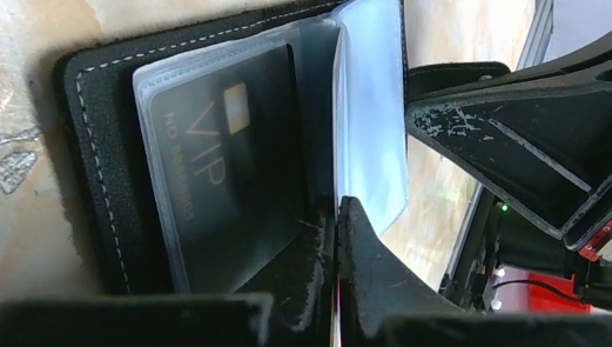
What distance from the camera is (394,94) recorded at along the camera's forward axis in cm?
19.0

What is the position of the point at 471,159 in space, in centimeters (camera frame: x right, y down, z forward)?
(6.9, -0.6, 20.7)

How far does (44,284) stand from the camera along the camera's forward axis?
3.92 inches

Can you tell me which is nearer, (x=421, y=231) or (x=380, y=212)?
(x=380, y=212)

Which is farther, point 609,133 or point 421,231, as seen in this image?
point 421,231

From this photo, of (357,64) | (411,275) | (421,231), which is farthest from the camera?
(421,231)

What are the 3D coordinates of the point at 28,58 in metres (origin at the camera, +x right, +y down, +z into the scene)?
(-0.048, -0.020, 0.089)

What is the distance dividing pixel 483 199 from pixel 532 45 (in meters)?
0.22

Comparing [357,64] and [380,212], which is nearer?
[357,64]

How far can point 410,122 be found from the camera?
209 millimetres

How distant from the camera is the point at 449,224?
335 millimetres

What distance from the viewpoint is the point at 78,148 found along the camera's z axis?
0.10m

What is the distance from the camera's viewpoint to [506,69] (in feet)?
0.70

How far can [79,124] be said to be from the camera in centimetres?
9.4

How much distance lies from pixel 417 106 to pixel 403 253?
3.74 inches

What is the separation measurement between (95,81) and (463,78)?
157 mm

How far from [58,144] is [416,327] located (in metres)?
0.08

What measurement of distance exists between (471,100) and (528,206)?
0.05m

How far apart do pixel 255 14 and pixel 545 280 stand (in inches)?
13.76

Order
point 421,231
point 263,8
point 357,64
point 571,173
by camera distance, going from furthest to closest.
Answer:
point 421,231 > point 571,173 > point 357,64 > point 263,8

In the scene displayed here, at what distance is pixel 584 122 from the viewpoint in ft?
0.59

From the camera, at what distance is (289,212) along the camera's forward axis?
0.15 m

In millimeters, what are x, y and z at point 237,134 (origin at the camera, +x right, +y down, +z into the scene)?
(-17, -10, 127)
